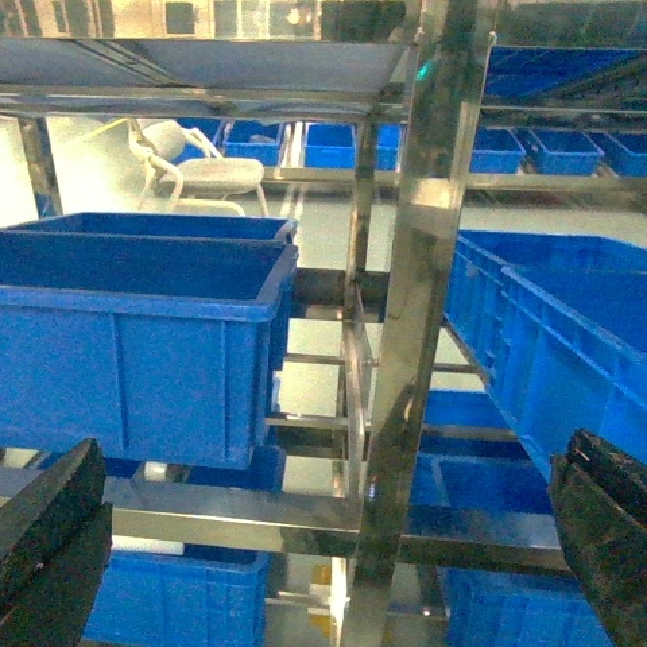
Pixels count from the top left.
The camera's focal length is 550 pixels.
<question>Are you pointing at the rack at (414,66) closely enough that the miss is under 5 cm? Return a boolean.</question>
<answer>false</answer>
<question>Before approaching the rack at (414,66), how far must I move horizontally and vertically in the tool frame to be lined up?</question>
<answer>right 6.3 cm, up 4.5 cm</answer>
